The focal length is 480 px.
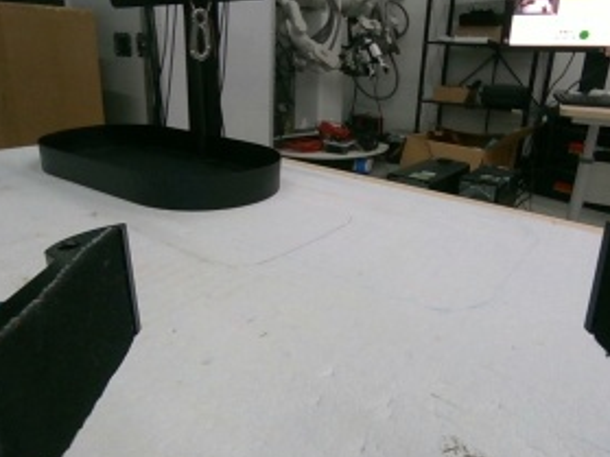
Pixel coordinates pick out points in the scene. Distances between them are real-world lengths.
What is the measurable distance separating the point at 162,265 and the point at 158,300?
0.04 metres

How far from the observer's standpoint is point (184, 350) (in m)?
0.22

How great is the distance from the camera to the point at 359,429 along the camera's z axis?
0.18m

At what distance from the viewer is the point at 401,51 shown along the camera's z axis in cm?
333.6

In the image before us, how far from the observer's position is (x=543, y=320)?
0.825ft

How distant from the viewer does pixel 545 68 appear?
109.78 inches

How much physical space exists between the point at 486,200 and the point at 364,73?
5.174 feet

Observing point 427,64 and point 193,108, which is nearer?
point 193,108

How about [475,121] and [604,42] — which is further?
[475,121]

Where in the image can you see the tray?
(158, 165)

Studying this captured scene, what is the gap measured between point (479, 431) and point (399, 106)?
348.9cm

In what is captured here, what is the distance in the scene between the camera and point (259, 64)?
244.0 centimetres

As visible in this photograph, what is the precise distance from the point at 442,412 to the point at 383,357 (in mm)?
39

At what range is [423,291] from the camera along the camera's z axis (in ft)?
0.92

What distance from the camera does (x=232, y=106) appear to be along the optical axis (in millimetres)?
2416

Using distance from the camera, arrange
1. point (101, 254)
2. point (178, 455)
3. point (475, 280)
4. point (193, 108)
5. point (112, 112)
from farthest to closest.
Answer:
point (112, 112) → point (193, 108) → point (475, 280) → point (178, 455) → point (101, 254)

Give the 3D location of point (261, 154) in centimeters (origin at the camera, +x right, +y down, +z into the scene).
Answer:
(-4.6, -7.9, 50.3)

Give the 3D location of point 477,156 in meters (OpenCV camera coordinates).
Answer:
(0.878, -0.367, 2.401)
